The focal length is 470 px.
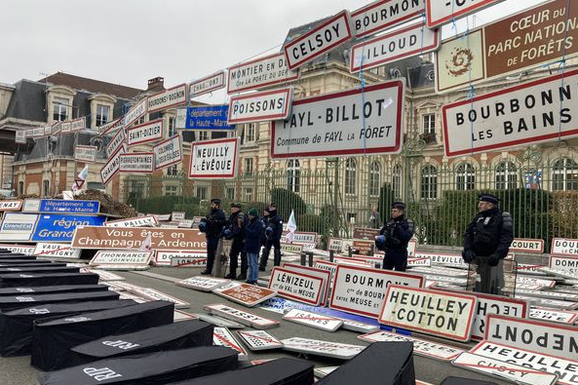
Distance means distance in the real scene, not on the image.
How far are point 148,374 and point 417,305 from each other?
15.5 feet

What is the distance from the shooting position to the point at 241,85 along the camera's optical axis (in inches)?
336

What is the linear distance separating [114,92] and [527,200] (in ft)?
201

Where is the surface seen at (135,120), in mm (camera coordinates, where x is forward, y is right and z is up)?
(13449, -4370, 2059)

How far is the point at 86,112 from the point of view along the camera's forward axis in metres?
52.3

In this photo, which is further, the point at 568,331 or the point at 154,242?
the point at 154,242

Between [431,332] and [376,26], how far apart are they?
4393mm

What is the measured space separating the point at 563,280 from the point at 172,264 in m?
10.6

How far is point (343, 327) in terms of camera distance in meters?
7.47

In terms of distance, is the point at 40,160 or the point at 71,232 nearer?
the point at 71,232

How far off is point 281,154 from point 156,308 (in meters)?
3.35

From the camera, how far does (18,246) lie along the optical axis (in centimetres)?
1500

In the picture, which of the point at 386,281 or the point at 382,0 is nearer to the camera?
the point at 382,0

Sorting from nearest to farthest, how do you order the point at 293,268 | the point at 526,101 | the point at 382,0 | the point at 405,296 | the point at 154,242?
the point at 526,101
the point at 382,0
the point at 405,296
the point at 293,268
the point at 154,242

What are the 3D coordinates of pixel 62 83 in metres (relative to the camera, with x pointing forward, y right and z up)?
(57.40, -27.57, 13.31)

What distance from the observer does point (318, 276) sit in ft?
29.6

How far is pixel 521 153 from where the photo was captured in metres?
14.4

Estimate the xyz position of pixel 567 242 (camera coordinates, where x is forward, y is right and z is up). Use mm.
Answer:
(13696, 8083, -1442)

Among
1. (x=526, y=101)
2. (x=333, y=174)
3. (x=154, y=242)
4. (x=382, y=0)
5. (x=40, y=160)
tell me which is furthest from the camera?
(x=40, y=160)

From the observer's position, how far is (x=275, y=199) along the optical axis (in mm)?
21670

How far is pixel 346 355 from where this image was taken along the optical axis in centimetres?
538

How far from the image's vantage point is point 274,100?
7770 mm

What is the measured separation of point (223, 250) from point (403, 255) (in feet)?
15.8
